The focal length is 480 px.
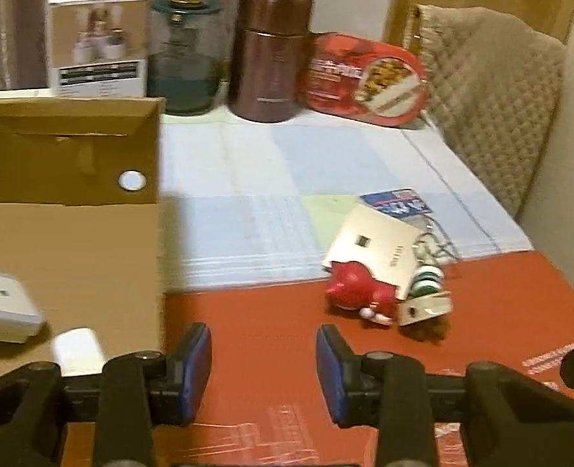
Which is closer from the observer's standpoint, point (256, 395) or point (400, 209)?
point (256, 395)

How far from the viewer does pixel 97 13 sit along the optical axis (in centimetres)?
53.5

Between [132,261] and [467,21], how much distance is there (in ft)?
2.383

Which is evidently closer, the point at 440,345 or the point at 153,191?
the point at 440,345

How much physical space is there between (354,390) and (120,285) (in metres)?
0.369

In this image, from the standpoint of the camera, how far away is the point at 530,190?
3.749 feet

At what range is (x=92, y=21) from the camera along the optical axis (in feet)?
1.766

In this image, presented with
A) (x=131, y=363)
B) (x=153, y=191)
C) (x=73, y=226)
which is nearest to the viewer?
(x=131, y=363)

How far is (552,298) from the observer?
50.8cm

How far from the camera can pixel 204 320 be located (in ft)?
1.376

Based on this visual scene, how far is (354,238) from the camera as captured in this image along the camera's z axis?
0.500 meters

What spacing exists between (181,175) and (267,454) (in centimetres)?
36.0

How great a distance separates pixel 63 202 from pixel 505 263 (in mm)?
519

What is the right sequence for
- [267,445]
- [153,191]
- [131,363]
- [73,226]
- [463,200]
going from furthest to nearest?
[463,200] > [153,191] > [73,226] > [267,445] > [131,363]

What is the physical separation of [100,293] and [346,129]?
46.9 cm

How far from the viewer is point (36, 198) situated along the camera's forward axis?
48.1 cm

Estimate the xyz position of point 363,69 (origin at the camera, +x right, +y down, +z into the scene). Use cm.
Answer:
(12.3, -25.8, 73.0)

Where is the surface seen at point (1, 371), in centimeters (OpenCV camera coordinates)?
(-22.8, 11.4, 33.0)

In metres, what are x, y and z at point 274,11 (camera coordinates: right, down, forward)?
(-0.015, -0.306, 0.620)

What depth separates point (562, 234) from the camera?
105.9cm

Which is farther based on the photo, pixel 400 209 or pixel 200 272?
pixel 400 209

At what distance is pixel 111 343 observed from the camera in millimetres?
377

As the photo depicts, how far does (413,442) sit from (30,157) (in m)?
0.489
